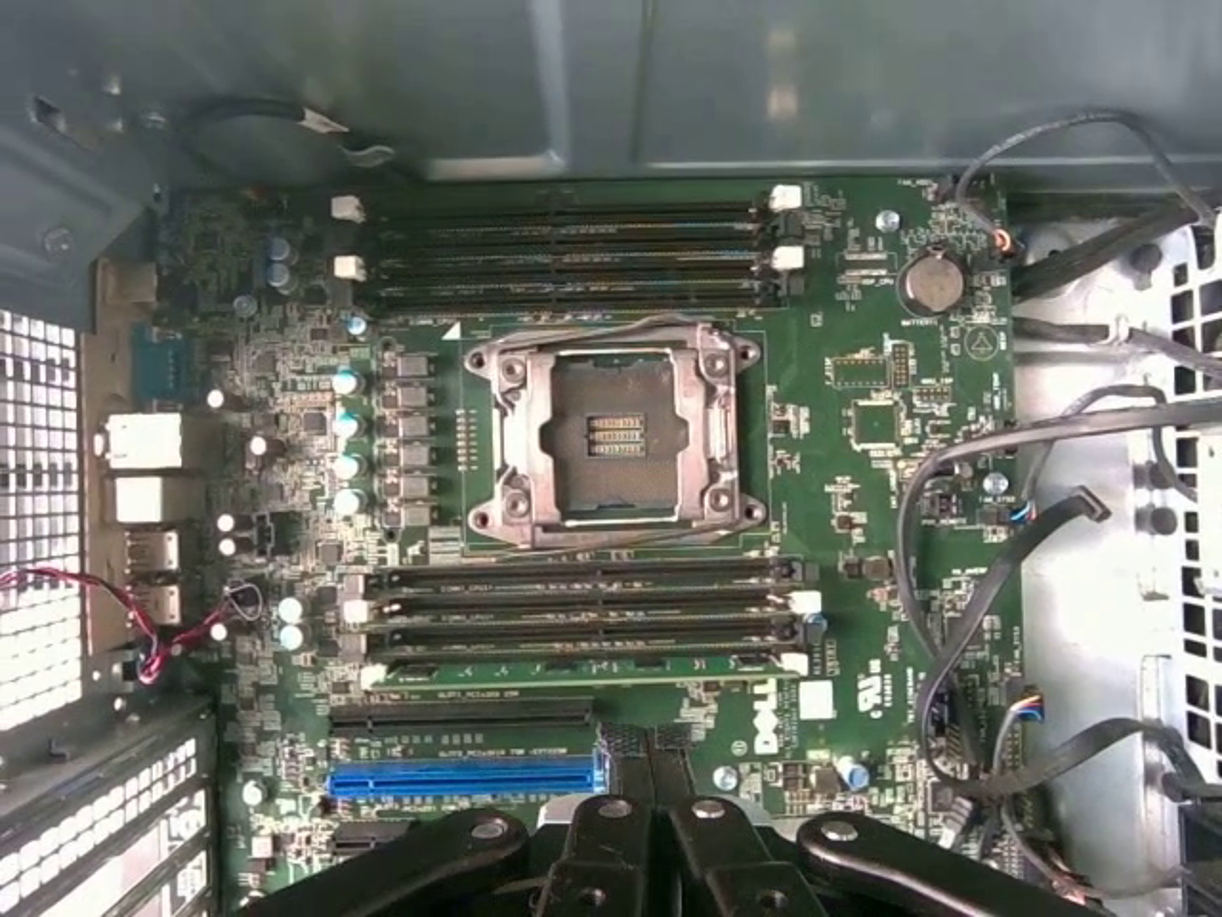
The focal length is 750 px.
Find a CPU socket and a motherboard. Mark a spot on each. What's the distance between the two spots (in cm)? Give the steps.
CPU socket: at (613, 419), depth: about 26.4 cm
Motherboard: at (558, 457), depth: about 26.2 cm
Gap in the image plane: about 2.3 cm
Depth gap = 26.4 - 26.2 = 0.2 cm
Distance = sqrt(gap in the image plane^2 + depth gap^2) = sqrt(2.3^2 + 0.2^2) = 2.3 cm
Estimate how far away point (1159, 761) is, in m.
0.28
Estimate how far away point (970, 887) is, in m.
0.09
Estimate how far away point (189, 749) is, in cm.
24.7
